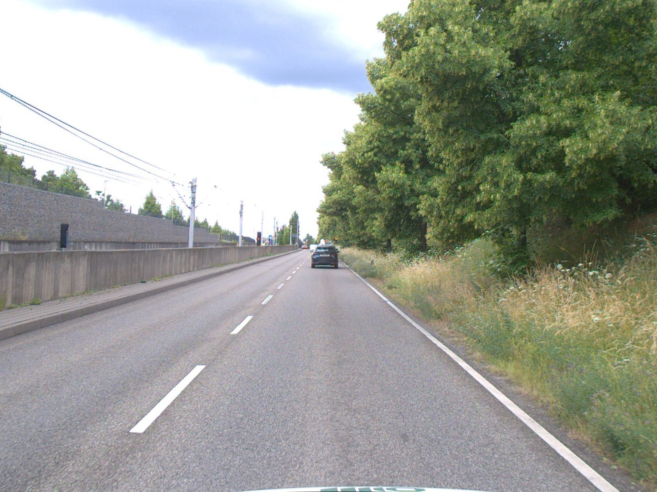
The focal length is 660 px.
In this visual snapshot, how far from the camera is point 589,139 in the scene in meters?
11.5

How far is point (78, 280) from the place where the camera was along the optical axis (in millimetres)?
16198

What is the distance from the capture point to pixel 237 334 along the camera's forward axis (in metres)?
11.3

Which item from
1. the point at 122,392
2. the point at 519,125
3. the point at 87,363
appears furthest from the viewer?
the point at 519,125

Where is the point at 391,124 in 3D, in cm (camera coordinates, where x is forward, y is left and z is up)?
(2800, -265, 489)

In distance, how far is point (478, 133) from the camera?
42.5 feet

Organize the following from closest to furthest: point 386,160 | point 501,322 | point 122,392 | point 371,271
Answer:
point 122,392 < point 501,322 < point 386,160 < point 371,271

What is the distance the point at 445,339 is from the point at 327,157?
47.3m

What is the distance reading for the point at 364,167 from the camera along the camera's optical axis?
27356 millimetres

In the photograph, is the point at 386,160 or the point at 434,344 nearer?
the point at 434,344

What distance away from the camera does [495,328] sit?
950cm

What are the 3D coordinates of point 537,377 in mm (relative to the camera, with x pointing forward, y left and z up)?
(7493, -2371, -1426)

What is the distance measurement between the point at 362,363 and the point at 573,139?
578 centimetres

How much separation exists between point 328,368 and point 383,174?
60.8 ft

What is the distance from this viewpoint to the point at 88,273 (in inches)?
665

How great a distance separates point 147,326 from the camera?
1236cm

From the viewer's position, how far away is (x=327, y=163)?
57739mm

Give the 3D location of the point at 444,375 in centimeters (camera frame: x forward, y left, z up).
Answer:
(799, -140, -149)

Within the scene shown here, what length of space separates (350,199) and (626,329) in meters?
36.5

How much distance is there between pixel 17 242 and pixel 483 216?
2681 centimetres

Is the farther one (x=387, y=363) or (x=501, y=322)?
(x=501, y=322)

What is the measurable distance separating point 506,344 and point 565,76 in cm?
547

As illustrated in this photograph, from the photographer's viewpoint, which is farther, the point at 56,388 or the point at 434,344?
the point at 434,344
